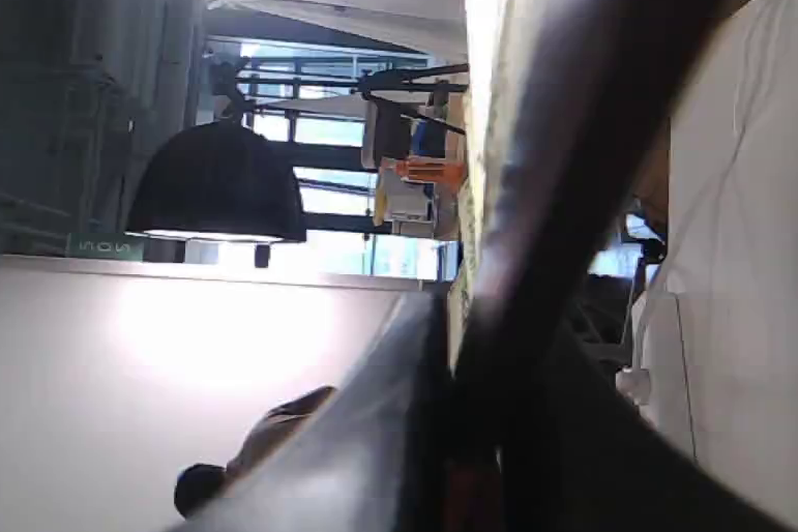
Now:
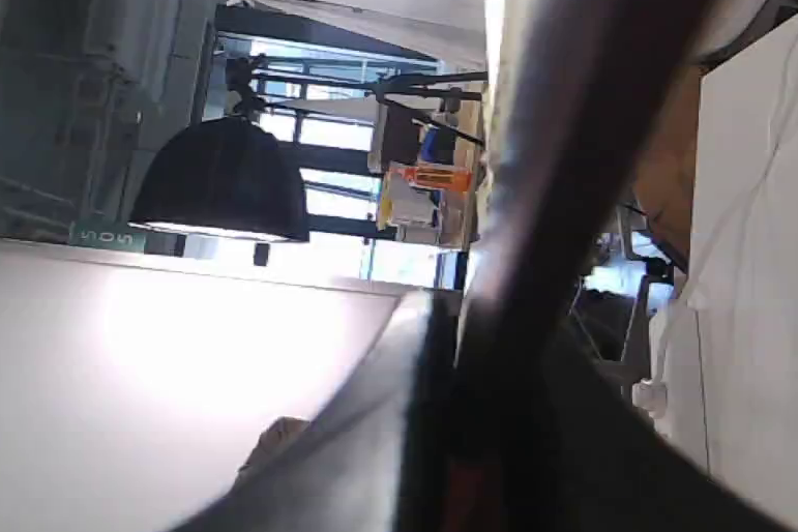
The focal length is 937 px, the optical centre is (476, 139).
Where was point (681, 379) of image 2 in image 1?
[664, 364]
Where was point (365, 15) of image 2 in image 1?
[349, 12]
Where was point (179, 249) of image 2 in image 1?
[179, 256]
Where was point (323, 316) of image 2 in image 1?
[325, 314]
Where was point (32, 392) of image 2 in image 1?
[39, 406]
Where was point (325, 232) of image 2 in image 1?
[323, 230]
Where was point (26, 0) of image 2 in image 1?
[10, 14]
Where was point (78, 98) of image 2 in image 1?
[69, 110]
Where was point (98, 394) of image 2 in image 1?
[105, 404]
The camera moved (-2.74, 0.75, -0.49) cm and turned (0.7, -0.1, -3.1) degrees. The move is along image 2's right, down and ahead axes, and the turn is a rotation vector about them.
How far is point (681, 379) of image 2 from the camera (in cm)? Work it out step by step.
Same point in image 1: (664, 364)
Lens distortion: small
Without the rotation = (664, 364) rotated by (-0.7, 0.1, 3.1) degrees = (653, 386)
Parallax in x = 653 - 681 = -28 px
Pixels from centre = 653 - 476 = 177 px
Depth = (focal length * move right - pixels from centre * move ahead) / parallax = (937 * (-2.74) - 177 * (-0.49)) / (-28) = (-2567.38 - (-86.73)) / (-28) = -2480.65 / (-28) = 88.6 cm
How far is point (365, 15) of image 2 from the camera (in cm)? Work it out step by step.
Same point in image 1: (349, 12)
Lens distortion: small
Without the rotation = (349, 12) rotated by (-0.7, 0.1, 3.1) degrees = (358, 17)
Parallax in x = 358 - 365 = -7 px, too small to triangulate
Estimated depth: about 306.2 cm
